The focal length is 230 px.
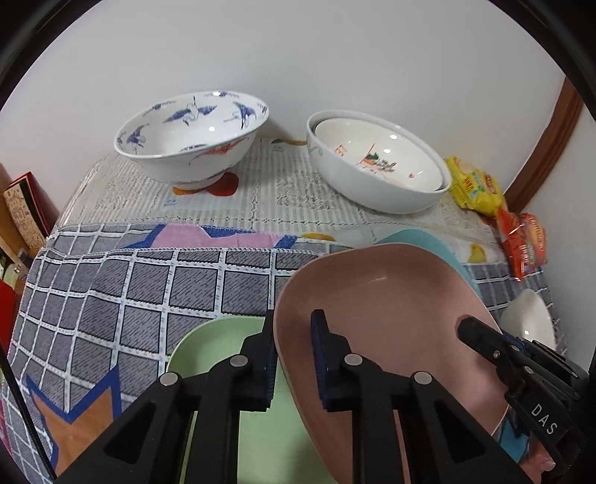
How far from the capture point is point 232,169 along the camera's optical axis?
0.278 metres

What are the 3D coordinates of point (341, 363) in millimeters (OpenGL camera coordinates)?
(17, -38, -76)

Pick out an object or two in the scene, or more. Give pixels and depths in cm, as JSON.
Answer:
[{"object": "pink plate", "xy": [391, 298], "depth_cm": 14.8}]

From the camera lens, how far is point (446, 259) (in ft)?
0.676

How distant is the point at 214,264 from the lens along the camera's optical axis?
0.588 feet

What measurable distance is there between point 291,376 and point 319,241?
5.43 inches

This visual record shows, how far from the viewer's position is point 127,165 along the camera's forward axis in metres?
0.261

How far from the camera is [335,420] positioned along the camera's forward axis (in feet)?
0.318

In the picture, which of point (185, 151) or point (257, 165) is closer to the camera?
point (185, 151)

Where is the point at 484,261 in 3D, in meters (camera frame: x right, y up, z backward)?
(0.274, -0.003, -0.248)

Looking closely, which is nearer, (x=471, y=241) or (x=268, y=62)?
(x=268, y=62)

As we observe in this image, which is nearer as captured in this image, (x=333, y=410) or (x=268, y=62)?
(x=333, y=410)

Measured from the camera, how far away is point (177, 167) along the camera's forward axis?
0.176 m

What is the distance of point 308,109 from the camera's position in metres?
0.300

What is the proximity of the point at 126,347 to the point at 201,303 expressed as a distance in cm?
7.7

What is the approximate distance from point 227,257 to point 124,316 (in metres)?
0.105

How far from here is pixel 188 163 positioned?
177 millimetres

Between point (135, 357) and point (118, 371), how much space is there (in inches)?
0.84
